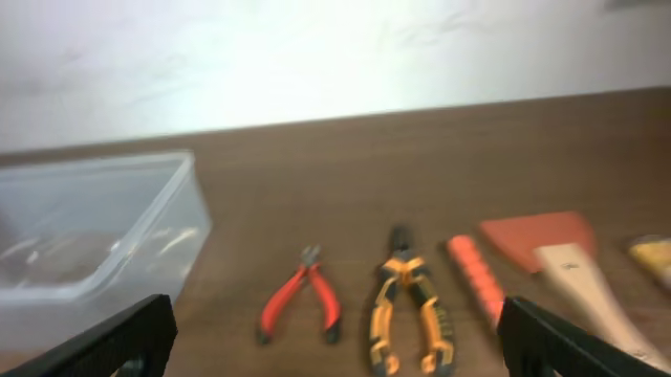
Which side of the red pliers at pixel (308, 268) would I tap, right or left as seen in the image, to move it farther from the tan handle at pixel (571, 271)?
right
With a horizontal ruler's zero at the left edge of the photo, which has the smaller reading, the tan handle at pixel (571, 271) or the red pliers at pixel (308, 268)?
the red pliers
